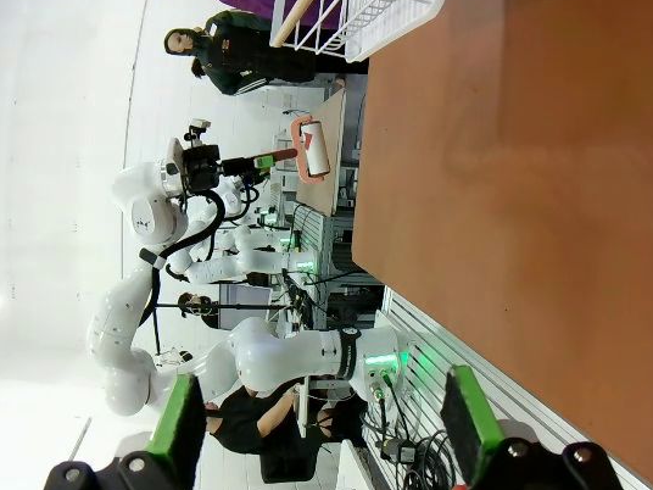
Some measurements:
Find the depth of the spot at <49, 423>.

Roughly 297.2 centimeters.

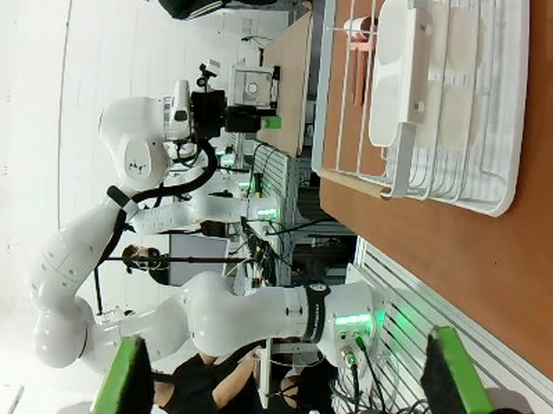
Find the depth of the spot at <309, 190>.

Roughly 230.7 centimeters.

